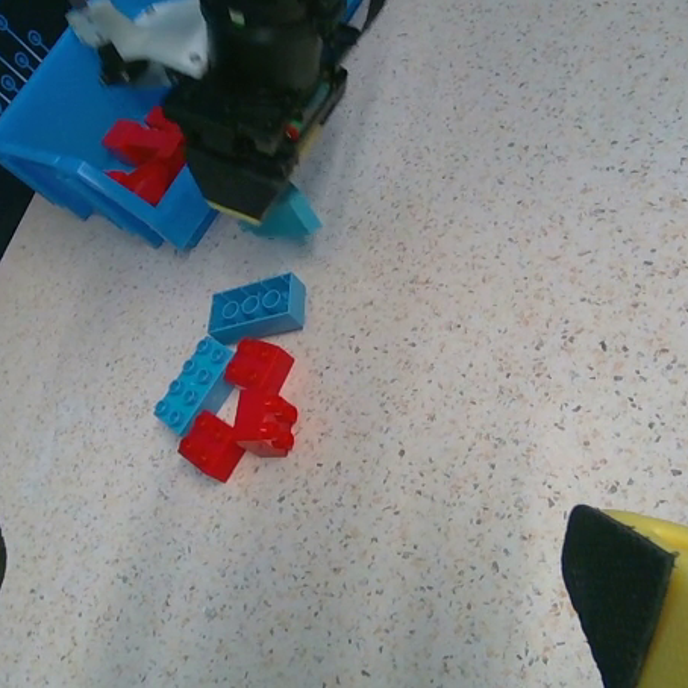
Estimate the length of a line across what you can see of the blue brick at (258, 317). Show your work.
Real size ≈ 3.7 cm
Edges: (251, 285), (263, 336)
Size in pixels = sqrt((263 - 251)^2 + (336 - 285)^2) = 52 px
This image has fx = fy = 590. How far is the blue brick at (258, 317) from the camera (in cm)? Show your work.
Distance from the camera = focal length * real size / size in pixels = 590 * 3.7 / 52 = 42.0 cm
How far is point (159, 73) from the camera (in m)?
0.297
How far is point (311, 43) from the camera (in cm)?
26.9
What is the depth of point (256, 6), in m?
0.247
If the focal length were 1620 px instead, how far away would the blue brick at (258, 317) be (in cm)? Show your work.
Distance from the camera = focal length * real size / size in pixels = 1620 * 3.7 / 52 = 115.3 cm
